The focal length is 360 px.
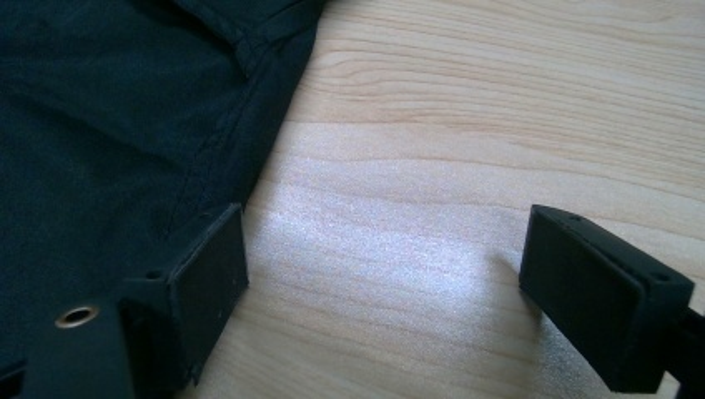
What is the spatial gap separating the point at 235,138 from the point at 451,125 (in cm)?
7.5

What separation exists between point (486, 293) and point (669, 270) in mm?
46

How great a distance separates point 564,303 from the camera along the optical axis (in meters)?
0.08

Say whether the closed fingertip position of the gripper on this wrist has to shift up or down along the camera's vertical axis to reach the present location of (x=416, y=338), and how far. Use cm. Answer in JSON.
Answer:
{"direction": "down", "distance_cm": 2.9}

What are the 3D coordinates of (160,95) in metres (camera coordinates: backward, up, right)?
(-0.126, 0.037, -0.067)

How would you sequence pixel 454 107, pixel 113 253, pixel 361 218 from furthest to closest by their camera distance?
pixel 454 107 → pixel 361 218 → pixel 113 253

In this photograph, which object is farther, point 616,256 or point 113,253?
point 113,253

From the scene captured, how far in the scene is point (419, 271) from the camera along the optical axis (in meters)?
0.10

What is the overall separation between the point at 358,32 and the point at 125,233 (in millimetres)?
119

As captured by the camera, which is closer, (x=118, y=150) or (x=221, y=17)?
(x=118, y=150)

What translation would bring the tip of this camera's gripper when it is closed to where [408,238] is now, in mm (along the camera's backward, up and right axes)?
(3, -3, 8)

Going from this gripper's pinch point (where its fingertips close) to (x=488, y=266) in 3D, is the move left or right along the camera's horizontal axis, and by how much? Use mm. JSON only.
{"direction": "right", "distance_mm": 31}

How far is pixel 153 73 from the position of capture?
130mm

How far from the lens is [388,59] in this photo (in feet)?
0.48

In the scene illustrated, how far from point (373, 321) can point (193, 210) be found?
2.20 inches

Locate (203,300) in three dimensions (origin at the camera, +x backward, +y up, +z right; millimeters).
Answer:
(-70, -19, -29)

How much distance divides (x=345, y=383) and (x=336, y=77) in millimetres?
107

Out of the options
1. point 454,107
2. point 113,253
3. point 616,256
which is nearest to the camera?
point 616,256

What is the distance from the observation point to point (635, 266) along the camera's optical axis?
62 millimetres

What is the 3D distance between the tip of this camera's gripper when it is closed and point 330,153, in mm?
32

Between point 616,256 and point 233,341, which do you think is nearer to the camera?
point 616,256

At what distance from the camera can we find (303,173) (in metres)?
0.12

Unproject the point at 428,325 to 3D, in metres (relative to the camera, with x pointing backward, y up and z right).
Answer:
(-0.098, -0.034, 0.021)

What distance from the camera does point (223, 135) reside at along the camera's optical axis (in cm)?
11.3

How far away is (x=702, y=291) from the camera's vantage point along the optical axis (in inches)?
3.99

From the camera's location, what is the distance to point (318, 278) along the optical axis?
0.10 metres

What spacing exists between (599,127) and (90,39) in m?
0.19
